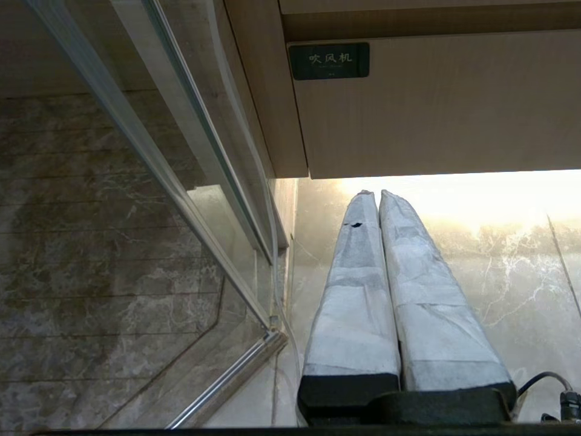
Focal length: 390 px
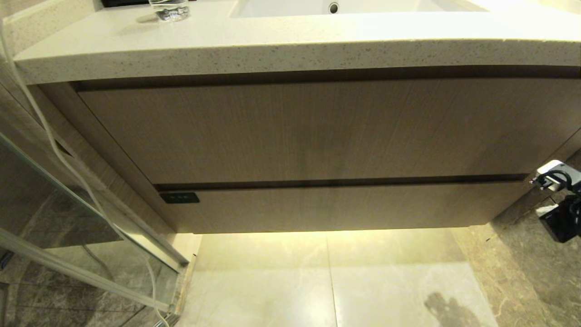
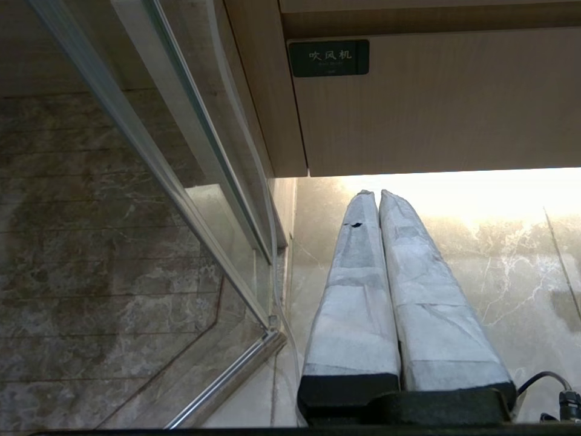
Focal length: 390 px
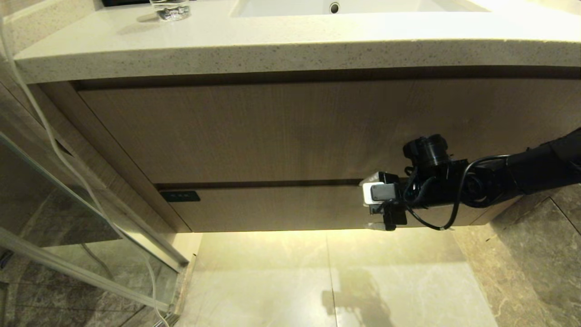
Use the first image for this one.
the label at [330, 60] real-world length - 94 millimeters.
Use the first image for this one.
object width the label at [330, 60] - 42 millimeters.
